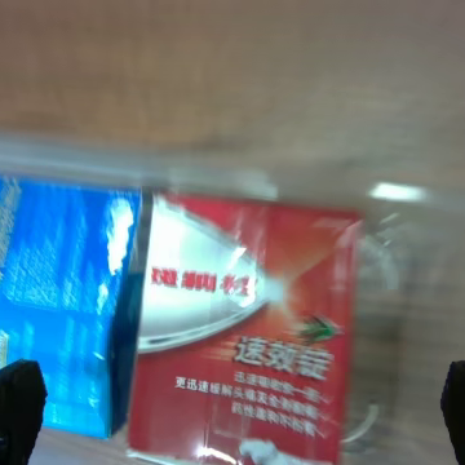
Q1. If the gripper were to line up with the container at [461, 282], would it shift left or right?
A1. right

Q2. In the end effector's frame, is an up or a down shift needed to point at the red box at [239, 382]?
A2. down

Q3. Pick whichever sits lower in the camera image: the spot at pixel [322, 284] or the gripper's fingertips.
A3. the gripper's fingertips

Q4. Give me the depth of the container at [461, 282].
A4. 0.191 m

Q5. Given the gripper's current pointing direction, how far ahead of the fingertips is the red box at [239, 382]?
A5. 0.030 m

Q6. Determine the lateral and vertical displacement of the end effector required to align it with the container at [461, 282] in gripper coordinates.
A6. right by 0.102 m / down by 0.030 m

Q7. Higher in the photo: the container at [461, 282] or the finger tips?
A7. the container at [461, 282]

